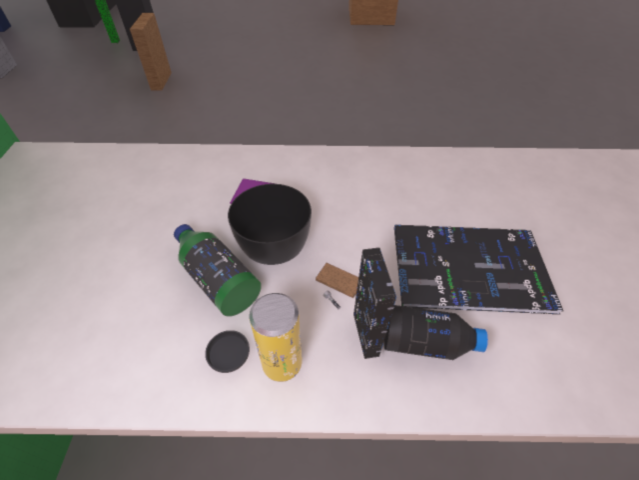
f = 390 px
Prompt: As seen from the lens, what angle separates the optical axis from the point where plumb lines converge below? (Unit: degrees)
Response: 40

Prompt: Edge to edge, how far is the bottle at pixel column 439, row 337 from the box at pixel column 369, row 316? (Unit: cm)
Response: 0.5

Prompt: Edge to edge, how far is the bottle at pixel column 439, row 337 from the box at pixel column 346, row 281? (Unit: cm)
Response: 5.8

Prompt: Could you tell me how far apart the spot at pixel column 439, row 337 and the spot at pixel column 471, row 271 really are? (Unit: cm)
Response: 16.5

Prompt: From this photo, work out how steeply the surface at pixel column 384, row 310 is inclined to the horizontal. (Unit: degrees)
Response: 90

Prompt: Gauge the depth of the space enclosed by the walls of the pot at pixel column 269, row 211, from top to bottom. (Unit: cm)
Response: 6.5

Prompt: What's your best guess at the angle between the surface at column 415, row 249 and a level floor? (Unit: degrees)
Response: 0

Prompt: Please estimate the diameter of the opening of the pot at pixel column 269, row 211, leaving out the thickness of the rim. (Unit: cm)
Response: 12.6

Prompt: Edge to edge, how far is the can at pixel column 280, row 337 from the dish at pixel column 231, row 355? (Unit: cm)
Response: 1.8

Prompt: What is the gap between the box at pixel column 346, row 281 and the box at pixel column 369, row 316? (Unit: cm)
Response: 2.6

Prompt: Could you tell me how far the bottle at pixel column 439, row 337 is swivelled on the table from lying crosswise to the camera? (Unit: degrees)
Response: 9

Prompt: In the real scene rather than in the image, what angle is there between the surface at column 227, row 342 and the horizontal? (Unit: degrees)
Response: 1

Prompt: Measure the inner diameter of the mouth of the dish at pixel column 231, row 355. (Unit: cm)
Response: 5.4

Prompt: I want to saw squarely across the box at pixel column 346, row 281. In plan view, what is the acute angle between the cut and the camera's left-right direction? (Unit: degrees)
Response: 61

